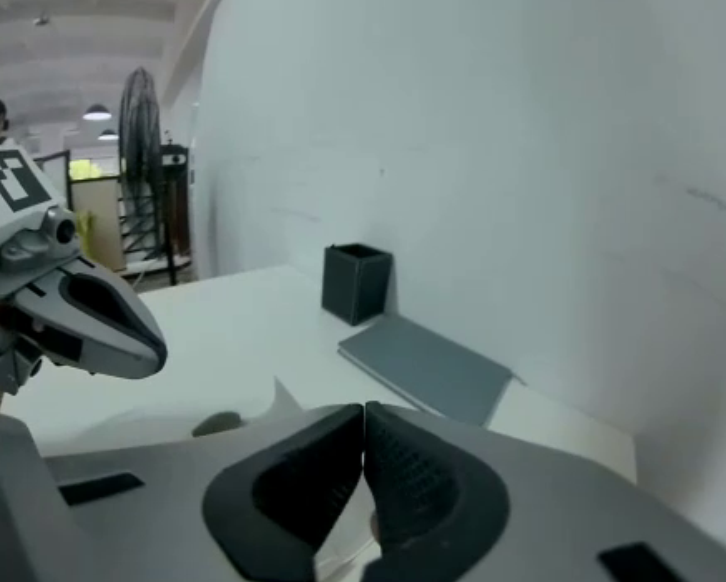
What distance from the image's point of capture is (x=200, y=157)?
1235 millimetres

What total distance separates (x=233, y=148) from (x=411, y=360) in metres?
1.040

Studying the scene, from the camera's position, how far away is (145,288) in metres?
2.051

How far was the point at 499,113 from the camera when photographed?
274 millimetres

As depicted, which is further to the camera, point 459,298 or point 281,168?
point 281,168

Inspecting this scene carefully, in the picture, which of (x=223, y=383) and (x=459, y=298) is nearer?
(x=223, y=383)

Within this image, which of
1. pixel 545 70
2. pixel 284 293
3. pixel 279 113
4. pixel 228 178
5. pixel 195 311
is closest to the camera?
pixel 545 70

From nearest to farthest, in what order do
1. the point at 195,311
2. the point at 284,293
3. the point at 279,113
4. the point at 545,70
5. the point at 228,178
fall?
1. the point at 545,70
2. the point at 195,311
3. the point at 284,293
4. the point at 279,113
5. the point at 228,178

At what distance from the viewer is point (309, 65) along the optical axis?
19.21 inches

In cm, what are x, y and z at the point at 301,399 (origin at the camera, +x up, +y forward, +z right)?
(-13.0, 28.3, -7.3)

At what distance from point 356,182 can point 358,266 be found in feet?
0.643

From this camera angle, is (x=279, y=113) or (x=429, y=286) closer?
(x=429, y=286)

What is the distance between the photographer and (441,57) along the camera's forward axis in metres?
0.296

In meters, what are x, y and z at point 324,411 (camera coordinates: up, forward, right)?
(-0.052, 0.103, -0.016)

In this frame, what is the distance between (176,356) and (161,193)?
0.966 m

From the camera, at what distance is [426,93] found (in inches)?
13.11

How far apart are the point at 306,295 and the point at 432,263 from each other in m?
0.270

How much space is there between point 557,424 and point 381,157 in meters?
0.503

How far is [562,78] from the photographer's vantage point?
0.204m

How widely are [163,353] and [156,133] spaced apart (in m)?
1.055

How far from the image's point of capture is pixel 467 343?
388 millimetres

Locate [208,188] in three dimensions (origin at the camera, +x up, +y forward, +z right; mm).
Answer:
(545, 1169, -840)

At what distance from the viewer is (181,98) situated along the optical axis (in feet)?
7.409
